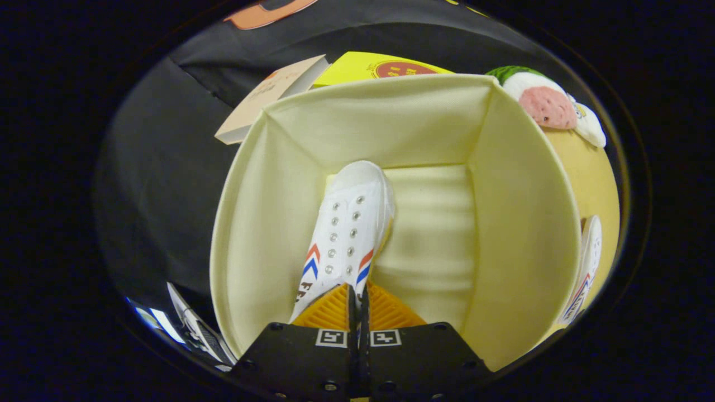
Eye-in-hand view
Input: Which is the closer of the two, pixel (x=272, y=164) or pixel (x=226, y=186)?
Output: pixel (x=226, y=186)
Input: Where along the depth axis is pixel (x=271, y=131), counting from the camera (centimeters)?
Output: 12.1 centimetres
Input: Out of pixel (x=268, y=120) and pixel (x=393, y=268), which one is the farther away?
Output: pixel (x=393, y=268)
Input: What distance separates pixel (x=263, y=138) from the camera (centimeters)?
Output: 11.6 centimetres
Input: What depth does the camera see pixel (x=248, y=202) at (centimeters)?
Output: 11.0 centimetres
